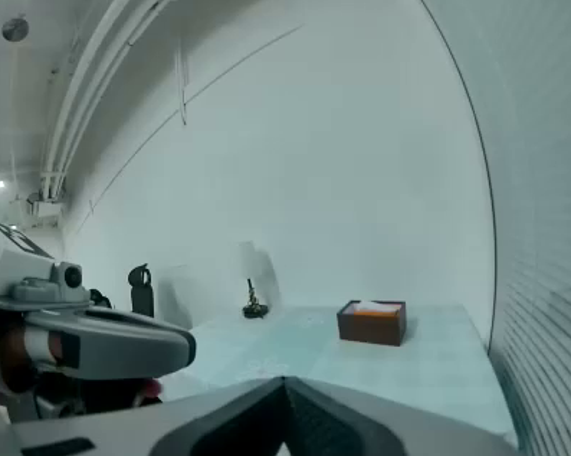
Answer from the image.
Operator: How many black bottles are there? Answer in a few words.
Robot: One black bottle.
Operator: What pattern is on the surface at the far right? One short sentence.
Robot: It has thin parallel lines, like slats or ridges.
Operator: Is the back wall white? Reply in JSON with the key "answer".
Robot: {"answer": "yes"}
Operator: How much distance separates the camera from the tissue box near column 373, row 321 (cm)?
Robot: 58.2 cm from the camera.
